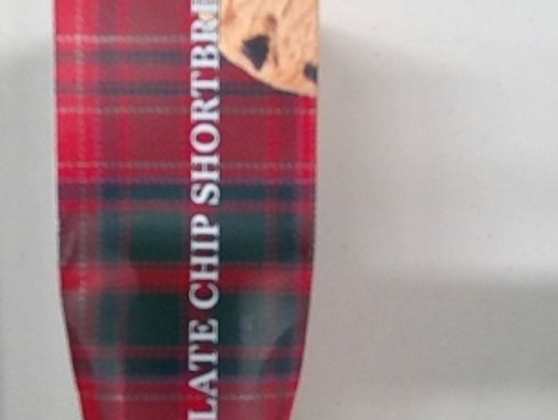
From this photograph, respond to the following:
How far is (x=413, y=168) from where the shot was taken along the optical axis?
19.5 centimetres

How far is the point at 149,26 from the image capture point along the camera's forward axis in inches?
4.08

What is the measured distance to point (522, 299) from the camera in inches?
7.93

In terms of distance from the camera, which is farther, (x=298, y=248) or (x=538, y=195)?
(x=538, y=195)

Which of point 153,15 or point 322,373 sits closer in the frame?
point 153,15

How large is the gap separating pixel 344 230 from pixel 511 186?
0.157ft

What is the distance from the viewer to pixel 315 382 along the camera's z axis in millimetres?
200

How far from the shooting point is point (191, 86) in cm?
10.5

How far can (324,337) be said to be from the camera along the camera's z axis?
0.652ft

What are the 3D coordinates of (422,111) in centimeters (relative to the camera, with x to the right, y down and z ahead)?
(3.9, -2.6, 19.4)

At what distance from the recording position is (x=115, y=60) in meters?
0.104

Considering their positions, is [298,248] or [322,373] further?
[322,373]

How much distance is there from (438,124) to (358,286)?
0.049 m

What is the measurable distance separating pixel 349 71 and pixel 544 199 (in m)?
0.065

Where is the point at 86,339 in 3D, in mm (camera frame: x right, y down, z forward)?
(-29, 20, 105)

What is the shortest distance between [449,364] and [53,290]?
114mm

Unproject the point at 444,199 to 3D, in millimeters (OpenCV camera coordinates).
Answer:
(45, -3, 197)

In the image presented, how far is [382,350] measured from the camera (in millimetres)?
200

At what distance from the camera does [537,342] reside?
20.3 centimetres

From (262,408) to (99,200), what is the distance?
0.131 feet
